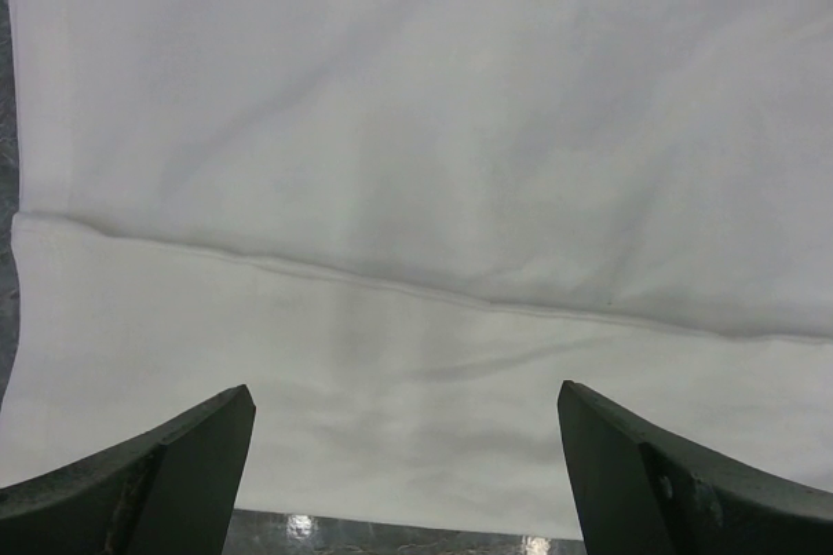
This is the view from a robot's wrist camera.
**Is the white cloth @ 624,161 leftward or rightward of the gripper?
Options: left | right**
right

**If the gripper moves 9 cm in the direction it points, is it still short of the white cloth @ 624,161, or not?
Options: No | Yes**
Yes

